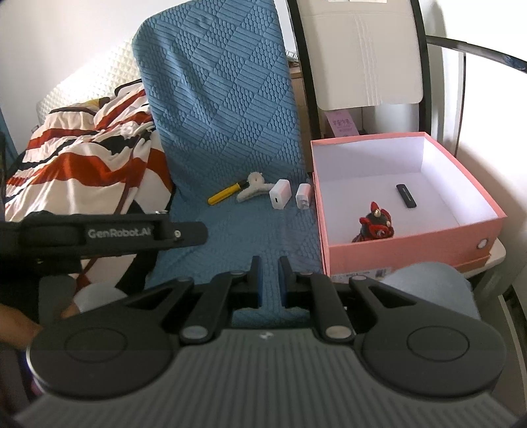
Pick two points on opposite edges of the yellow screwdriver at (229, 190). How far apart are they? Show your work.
True span ~ 12.2 cm
Edge pixels: (207, 202), (247, 182)
Apparent span = sqrt((247 - 207)**2 + (202 - 182)**2) = 45 px
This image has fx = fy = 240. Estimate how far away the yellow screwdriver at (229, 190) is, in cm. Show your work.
Distance from the camera = focal length * true span / apparent span = 240 * 12.2 / 45 = 65.1 cm
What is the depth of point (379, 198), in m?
0.53
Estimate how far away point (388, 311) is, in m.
0.06
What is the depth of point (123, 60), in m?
1.19
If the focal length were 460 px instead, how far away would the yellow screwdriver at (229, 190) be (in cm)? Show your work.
Distance from the camera = focal length * true span / apparent span = 460 * 12.2 / 45 = 124.7 cm
